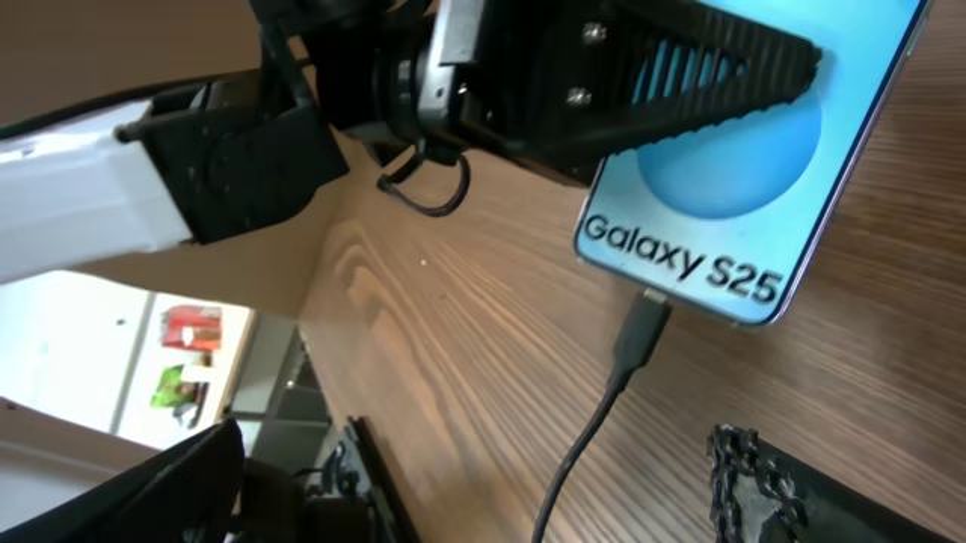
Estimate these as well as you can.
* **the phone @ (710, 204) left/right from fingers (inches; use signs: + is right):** 3
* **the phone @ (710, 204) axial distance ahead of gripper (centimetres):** 7
